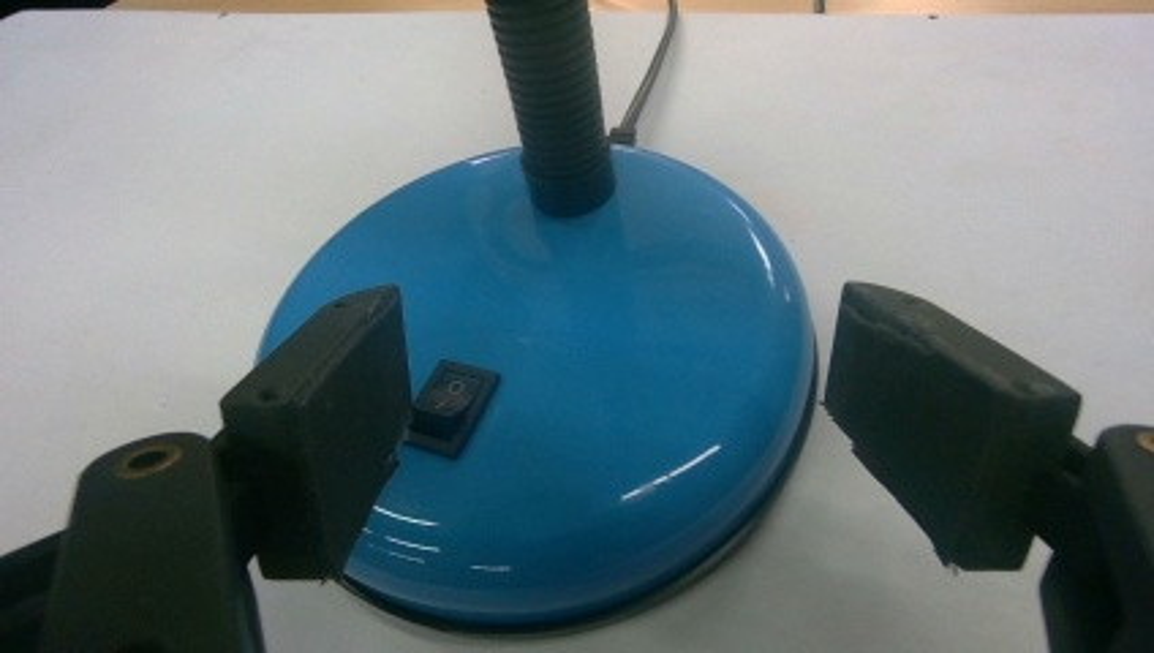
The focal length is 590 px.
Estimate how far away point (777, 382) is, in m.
0.123
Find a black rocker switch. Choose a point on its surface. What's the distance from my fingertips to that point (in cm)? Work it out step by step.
Where the fingertips would meet: pixel (622, 371), depth ≈ 11.2 cm
Black rocker switch: pixel (455, 395), depth ≈ 12.6 cm
Ahead = object depth - fingertip depth = 12.6 - 11.2 = 1.4 cm
Right of the fingertips ≈ -3.4 cm
Down from the fingertips ≈ 0.6 cm
Distance = √(ahead² + right² + down²) = √(1.4² + (-3.4)² + 0.6²) = 3.7 cm
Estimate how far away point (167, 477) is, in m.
0.060
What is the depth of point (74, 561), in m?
0.051
